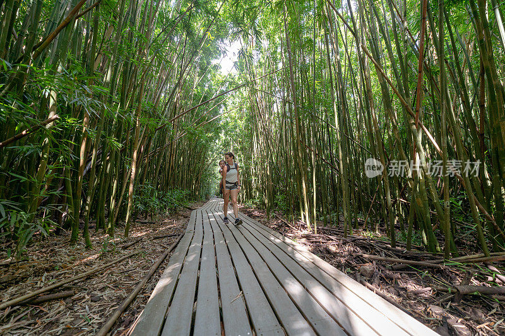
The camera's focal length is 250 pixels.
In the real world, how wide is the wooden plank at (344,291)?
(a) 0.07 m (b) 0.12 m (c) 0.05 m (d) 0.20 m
(d)

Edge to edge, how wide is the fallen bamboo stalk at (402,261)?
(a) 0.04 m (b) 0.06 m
(a)

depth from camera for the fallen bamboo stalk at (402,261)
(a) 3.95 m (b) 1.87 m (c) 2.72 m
(c)

